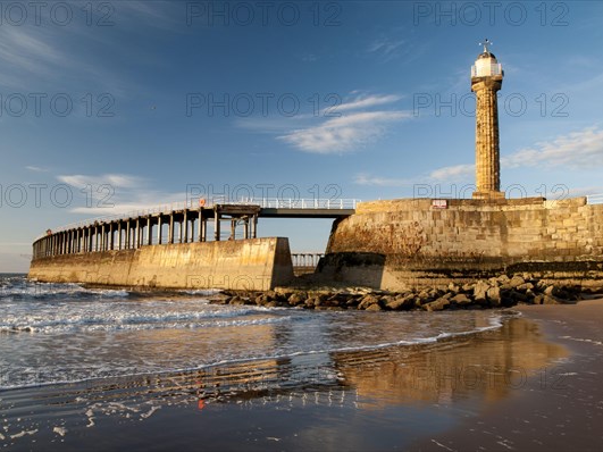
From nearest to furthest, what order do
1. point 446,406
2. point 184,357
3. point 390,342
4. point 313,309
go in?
point 446,406, point 184,357, point 390,342, point 313,309

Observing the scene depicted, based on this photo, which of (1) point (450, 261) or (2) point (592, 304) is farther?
(1) point (450, 261)

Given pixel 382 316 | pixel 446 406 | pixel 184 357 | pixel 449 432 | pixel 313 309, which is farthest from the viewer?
pixel 313 309

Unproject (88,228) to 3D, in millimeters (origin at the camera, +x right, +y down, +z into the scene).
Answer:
(-22761, 314, 50717)

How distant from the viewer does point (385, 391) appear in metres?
5.19

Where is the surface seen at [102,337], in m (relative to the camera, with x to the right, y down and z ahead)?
(-4.12, 2.32, 9.87)

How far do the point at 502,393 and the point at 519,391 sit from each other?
0.78 ft

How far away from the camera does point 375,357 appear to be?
743 cm

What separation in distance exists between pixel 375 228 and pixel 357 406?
22.4m

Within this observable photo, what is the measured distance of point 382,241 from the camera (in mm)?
26147

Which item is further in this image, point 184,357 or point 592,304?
point 592,304

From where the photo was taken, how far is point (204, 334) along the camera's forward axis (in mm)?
10459

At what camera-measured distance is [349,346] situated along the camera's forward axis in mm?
8554

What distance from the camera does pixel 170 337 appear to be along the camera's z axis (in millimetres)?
9899

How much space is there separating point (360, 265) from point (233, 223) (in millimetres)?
10682

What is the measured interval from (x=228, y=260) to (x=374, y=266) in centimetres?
796

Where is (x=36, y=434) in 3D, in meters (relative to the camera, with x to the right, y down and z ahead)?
(-2.13, 1.68, 3.83)

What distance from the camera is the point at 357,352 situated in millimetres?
7910

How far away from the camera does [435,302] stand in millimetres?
17244

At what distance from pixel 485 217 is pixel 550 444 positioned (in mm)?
23364

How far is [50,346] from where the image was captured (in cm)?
852

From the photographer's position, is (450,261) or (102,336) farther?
(450,261)

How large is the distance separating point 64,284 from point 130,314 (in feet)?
115
